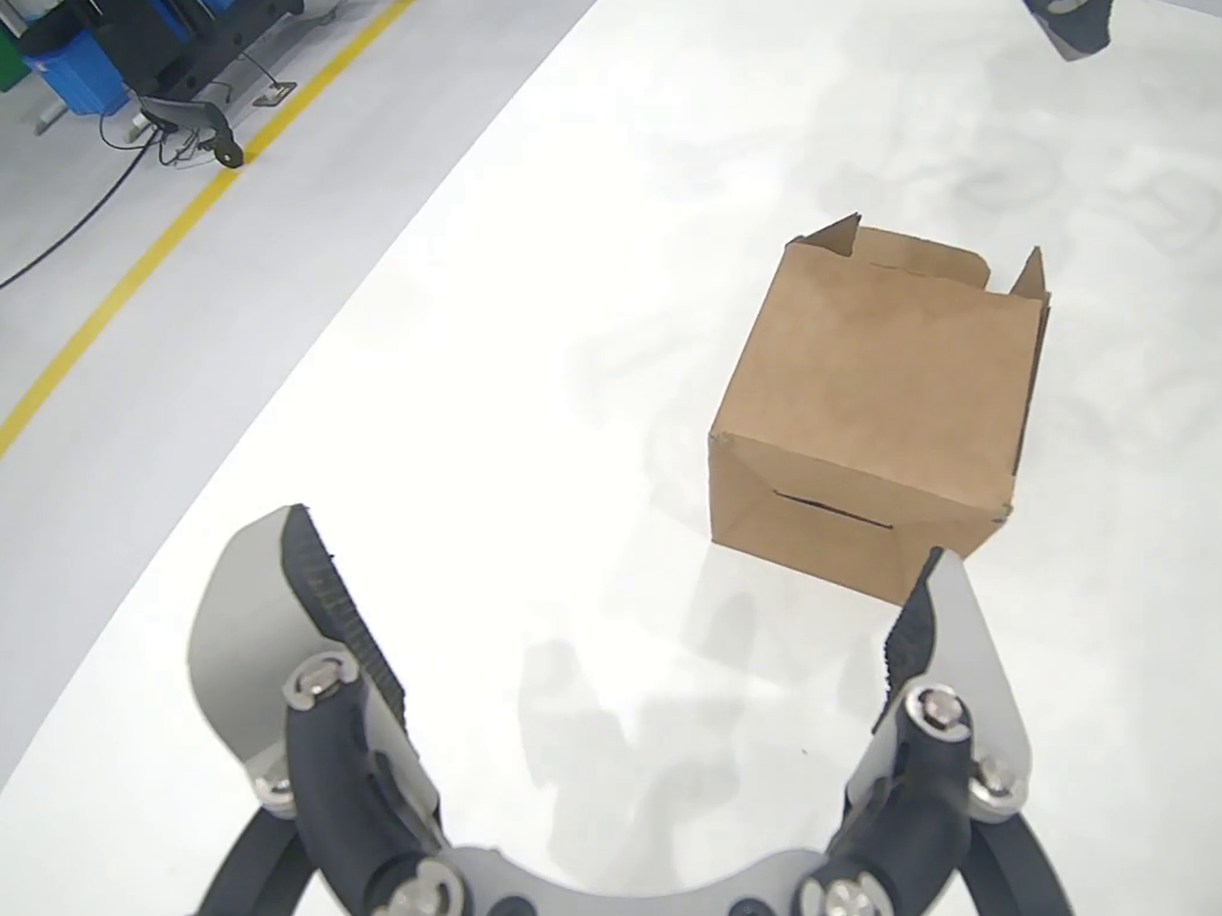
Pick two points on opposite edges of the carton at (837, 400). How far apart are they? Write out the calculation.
Real size ≈ 8.0 cm
Opposite edges: (730, 380), (1022, 437)
Size in pixels = √((1022 − 730)² + (437 − 380)²) = 298 px
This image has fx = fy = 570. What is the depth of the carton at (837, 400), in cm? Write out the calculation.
Depth = focal length × real size / size in pixels = 570 × 8.0 / 298 = 15.3 cm
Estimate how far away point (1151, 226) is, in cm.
27.5
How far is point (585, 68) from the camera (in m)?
0.380
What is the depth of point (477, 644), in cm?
22.3
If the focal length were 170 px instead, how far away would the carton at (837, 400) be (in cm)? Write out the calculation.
Depth = focal length × real size / size in pixels = 170 × 8.0 / 298 = 4.6 cm
